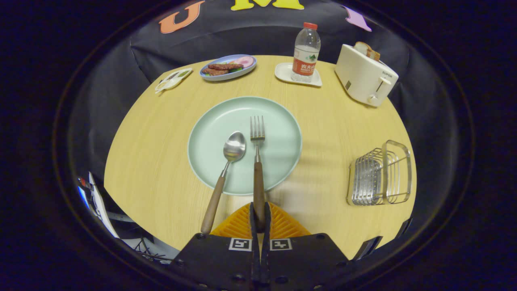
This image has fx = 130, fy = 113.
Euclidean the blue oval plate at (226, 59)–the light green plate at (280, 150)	48.7 cm.
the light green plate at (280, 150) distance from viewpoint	21.6 cm.
